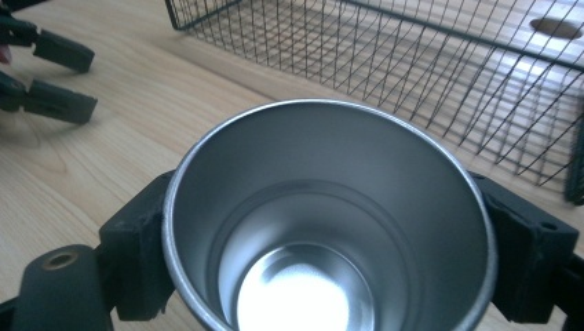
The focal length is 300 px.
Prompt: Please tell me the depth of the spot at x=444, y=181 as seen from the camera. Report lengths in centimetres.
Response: It's about 8.7 centimetres away.

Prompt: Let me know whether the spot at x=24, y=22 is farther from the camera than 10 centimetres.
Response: Yes.

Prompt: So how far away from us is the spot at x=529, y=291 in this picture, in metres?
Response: Depth: 0.065 metres.

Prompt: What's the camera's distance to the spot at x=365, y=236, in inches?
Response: The camera is 4.6 inches from the spot at x=365, y=236.

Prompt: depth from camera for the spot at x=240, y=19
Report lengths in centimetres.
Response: Somewhere near 33.7 centimetres.

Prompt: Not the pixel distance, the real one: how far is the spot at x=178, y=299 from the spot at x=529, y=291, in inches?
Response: Close to 5.6 inches.

